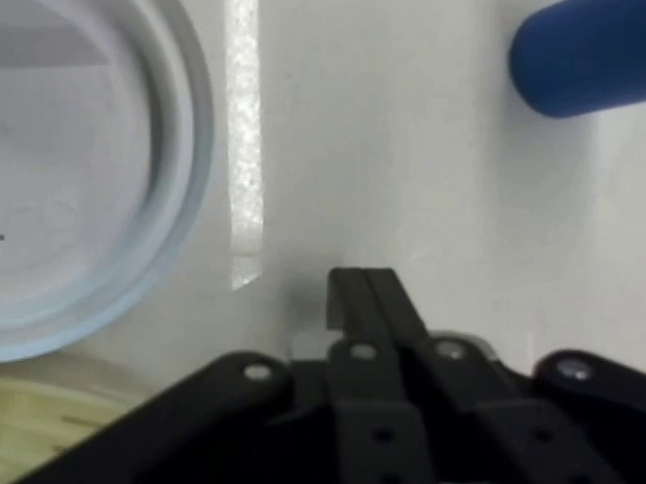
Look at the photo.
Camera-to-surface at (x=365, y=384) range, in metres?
About 0.121 meters.
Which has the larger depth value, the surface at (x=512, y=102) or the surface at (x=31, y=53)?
The surface at (x=512, y=102).
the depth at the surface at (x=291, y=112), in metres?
About 0.183 meters.
